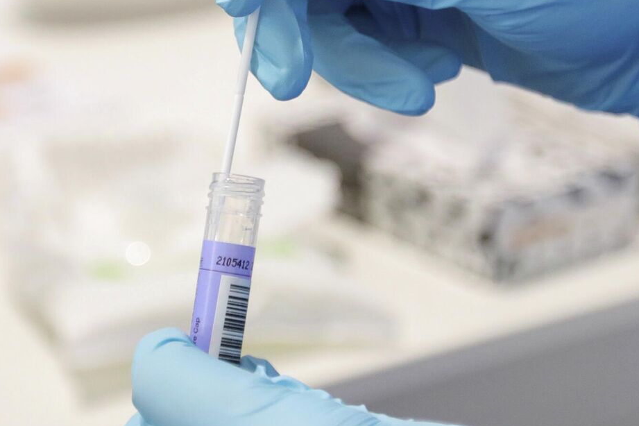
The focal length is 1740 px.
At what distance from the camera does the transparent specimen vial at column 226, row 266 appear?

Roughly 48.9 centimetres from the viewpoint.

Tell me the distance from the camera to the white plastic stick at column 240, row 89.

It's about 49.0 centimetres away.

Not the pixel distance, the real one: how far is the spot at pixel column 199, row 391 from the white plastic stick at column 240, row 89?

Around 8.6 centimetres.

